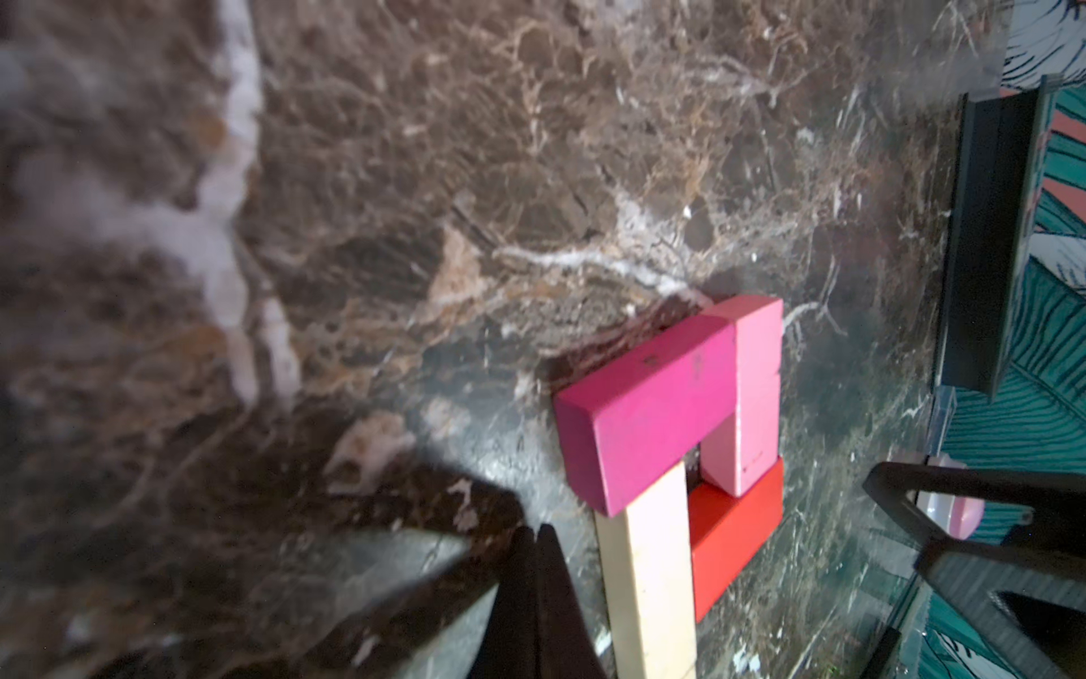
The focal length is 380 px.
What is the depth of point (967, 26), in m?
0.280
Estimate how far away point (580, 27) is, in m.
0.088
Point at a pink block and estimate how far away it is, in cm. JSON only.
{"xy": [642, 408], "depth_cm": 9.6}
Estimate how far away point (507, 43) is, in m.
0.078
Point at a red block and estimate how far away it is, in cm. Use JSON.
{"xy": [733, 524], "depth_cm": 13.2}
